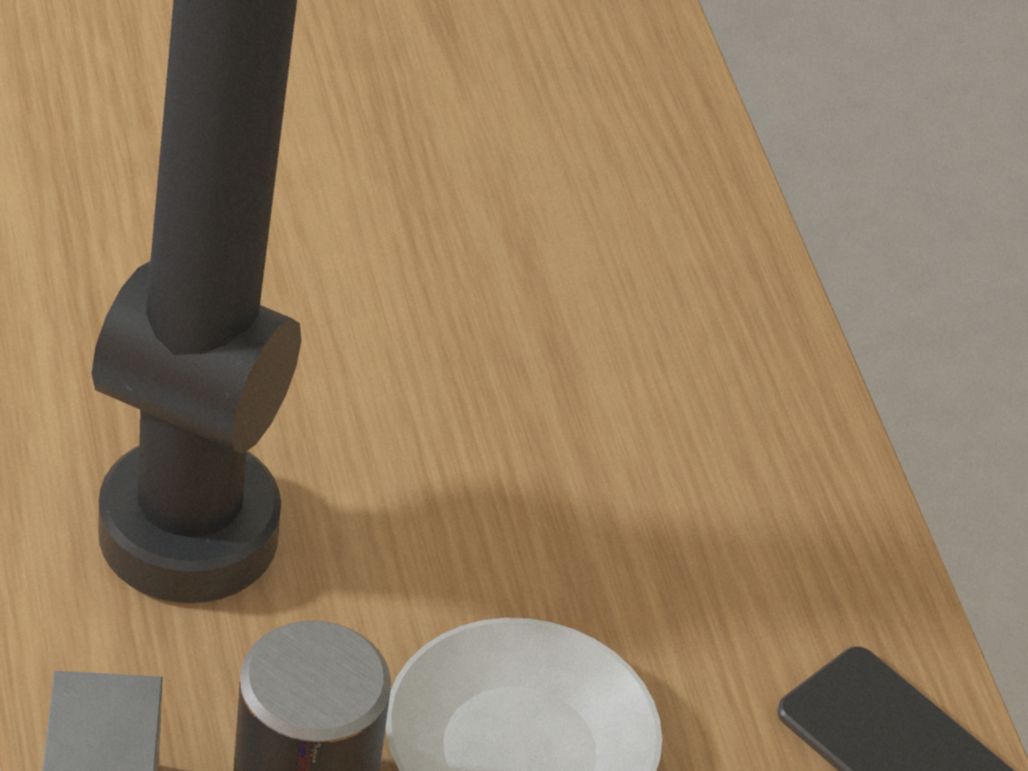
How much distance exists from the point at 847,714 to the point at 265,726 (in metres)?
0.344

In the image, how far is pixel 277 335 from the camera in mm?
1490

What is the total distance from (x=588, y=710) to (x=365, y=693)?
0.591ft

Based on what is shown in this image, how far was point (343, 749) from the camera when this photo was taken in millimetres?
1415

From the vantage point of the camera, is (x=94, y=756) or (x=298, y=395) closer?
(x=94, y=756)

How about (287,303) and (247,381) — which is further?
(287,303)

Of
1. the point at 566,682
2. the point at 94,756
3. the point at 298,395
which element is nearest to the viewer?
the point at 94,756

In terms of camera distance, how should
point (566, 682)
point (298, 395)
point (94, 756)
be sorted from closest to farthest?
point (94, 756), point (566, 682), point (298, 395)

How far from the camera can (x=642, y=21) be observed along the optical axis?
1.977 m

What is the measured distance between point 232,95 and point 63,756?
332 millimetres

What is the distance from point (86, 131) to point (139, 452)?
35.0 centimetres

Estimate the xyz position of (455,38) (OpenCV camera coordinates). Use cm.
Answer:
(-3.9, -23.1, 194.2)

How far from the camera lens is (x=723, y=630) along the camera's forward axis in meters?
1.618

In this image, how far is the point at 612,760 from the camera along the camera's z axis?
5.044ft

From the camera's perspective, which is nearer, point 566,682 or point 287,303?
point 566,682

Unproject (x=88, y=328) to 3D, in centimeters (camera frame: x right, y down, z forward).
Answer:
(-25.1, -3.4, 172.2)

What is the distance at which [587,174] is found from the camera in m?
1.865

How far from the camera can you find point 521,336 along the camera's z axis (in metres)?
1.758

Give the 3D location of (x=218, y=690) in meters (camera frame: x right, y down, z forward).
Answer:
(-0.157, 0.162, 1.550)

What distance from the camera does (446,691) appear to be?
1.555m

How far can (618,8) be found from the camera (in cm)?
198.4

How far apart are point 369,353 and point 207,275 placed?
0.991 feet

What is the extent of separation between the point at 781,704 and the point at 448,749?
7.27 inches
